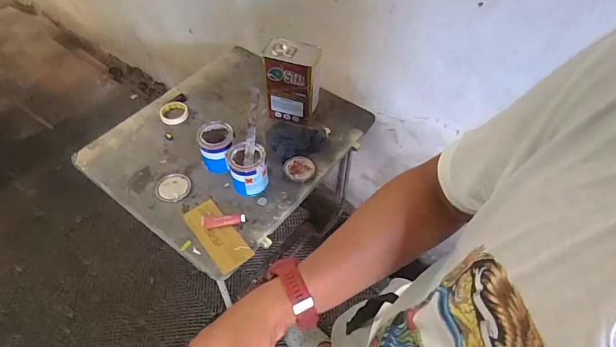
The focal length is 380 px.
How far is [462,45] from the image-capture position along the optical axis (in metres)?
1.012

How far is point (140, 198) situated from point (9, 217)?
1.269 meters

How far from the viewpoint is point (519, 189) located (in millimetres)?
287

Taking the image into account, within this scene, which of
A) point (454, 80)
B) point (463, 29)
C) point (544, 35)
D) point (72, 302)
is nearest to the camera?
point (544, 35)

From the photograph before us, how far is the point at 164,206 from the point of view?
3.552 feet

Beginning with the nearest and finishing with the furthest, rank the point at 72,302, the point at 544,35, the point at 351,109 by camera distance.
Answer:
the point at 544,35 → the point at 351,109 → the point at 72,302

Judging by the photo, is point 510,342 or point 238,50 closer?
point 510,342

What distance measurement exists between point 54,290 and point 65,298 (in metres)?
0.072

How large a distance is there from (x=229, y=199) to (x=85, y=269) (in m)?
0.964

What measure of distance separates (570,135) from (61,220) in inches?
79.47

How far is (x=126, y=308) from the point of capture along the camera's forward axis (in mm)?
1514

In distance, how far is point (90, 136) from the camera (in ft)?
6.903

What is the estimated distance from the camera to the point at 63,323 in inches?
58.44

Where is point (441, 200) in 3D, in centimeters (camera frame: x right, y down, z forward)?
(14.7, 2.9, 42.5)

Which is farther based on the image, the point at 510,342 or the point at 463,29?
the point at 463,29

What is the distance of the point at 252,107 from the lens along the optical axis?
1.072 metres

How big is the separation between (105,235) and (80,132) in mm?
706

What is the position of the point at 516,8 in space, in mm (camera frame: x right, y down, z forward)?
(453, -360, 838)

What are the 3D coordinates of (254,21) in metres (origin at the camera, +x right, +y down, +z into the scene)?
(-0.204, -0.577, 1.442)

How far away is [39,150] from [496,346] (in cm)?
229.0

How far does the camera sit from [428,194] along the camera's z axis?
425 mm

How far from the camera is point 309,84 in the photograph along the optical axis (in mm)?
1165

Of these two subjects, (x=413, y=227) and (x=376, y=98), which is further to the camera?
(x=376, y=98)
